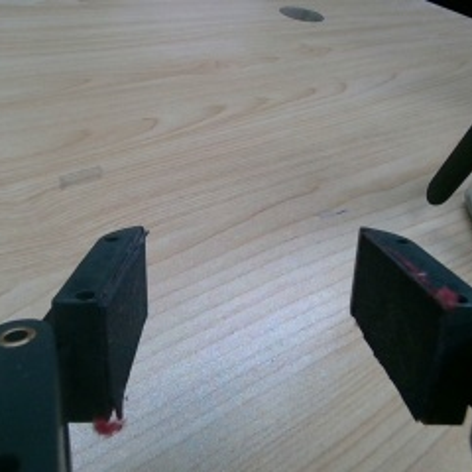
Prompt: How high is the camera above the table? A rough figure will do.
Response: 130 mm.

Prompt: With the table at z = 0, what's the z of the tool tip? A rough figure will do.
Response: 50 mm.

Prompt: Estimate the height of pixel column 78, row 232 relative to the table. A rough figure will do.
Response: 0 mm.

